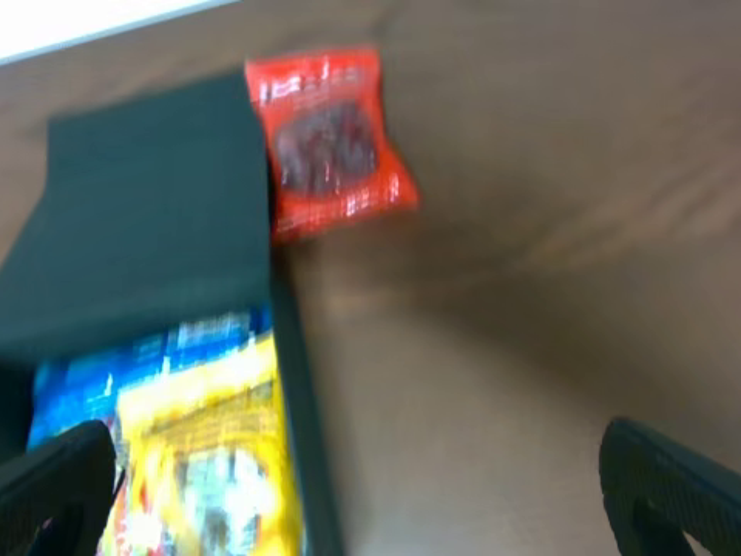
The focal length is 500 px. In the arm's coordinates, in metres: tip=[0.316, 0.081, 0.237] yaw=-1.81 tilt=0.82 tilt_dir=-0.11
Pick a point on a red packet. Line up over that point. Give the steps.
Red packet: at (340, 170)
Going straight down, the gripper lands at: (403, 471)
Error right in the image ~ -0.038 m
Error up in the image ~ 0.211 m
Image right, in the arm's axes = (cos(yaw), sin(yaw)) = (cos(-1.81), sin(-1.81)) = (-0.237, -0.972)
Image up, in the arm's axes = (-sin(yaw), cos(yaw)) = (0.972, -0.237)
Move = error right * image right + error up * image up = -0.038 * (-0.237, -0.972) + 0.211 * (0.972, -0.237) = (0.214, -0.013) m
Goal = tip + move = (0.316, 0.081) + (0.214, -0.013) = (0.530, 0.068) m
Length of the move = sqrt(0.214**2 + (-0.013)**2) = 0.214 m
Lined up before moving (within 0.02 m)? 0.214 >= 0.02, so no
